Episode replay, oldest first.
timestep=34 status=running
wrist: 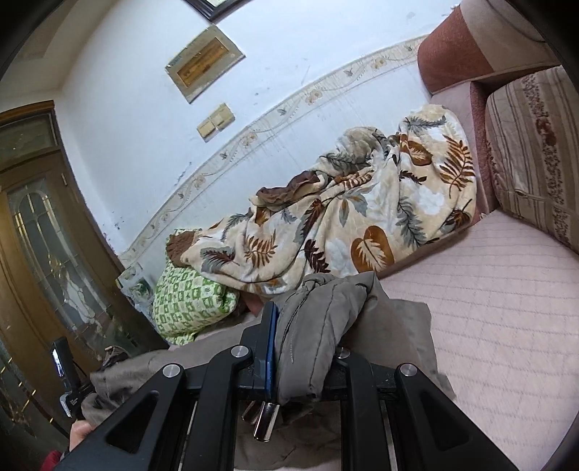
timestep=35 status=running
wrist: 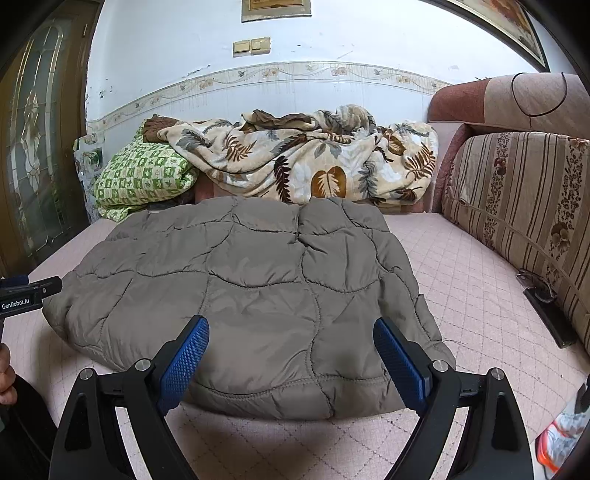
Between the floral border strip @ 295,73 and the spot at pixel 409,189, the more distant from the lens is the floral border strip @ 295,73.
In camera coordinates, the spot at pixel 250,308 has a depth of 178 mm.
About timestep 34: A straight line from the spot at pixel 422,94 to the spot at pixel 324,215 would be 642 mm long.
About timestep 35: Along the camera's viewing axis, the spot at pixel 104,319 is 157 mm out.
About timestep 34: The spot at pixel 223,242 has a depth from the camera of 776 mm.
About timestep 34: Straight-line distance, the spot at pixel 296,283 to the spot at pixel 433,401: 558 mm.
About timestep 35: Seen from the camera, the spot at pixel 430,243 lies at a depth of 459 mm.
